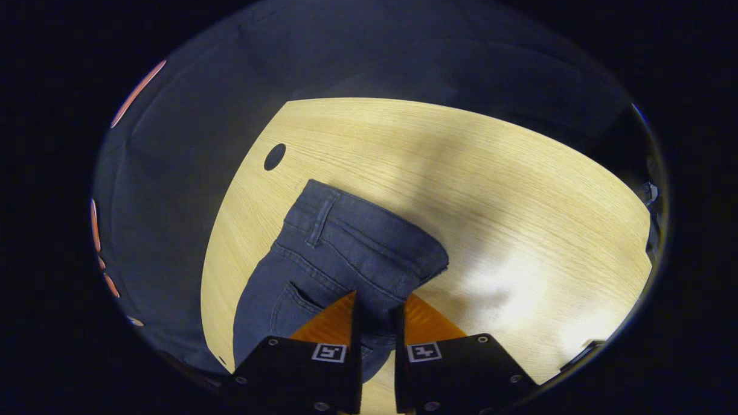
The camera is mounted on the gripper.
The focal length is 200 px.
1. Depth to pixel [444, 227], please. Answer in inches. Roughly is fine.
Approximately 6in
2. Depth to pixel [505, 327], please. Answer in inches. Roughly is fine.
Approximately 4in
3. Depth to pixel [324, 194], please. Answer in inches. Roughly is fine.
Approximately 8in
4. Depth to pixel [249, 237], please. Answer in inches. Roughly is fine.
Approximately 11in
